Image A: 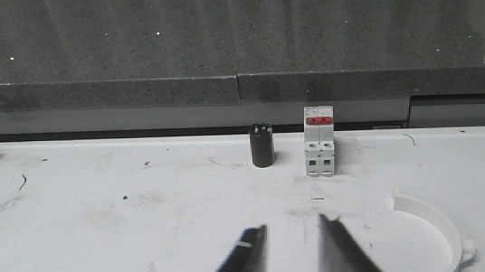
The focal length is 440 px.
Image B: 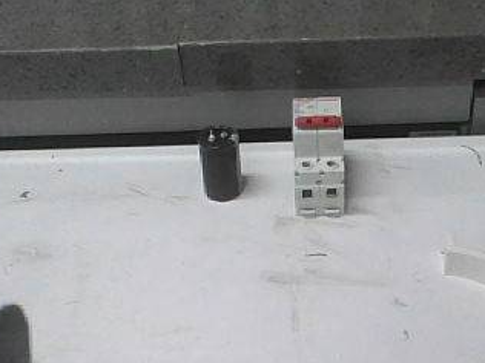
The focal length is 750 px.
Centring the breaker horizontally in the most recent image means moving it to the left.
